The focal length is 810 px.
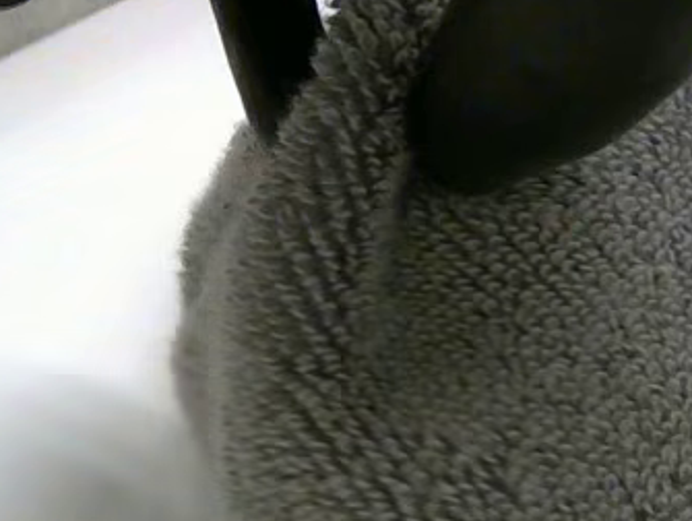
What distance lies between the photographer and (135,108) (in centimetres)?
50.0

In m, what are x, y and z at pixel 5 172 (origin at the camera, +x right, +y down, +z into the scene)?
(-0.195, -0.050, 0.460)

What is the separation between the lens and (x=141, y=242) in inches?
14.15

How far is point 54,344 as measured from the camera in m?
0.309

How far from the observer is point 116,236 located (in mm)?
369

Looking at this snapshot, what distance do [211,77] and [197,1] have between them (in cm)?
20.8

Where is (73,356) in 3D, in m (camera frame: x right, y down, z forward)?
(-0.100, 0.035, 0.299)

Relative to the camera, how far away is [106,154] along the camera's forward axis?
0.450m

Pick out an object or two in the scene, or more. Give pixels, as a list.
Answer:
- towel (548, 395)

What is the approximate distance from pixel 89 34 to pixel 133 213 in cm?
35.5

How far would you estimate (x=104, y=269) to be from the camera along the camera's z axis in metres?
0.347

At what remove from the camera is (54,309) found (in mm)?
328

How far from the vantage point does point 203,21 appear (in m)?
0.631

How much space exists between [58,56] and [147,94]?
163 mm
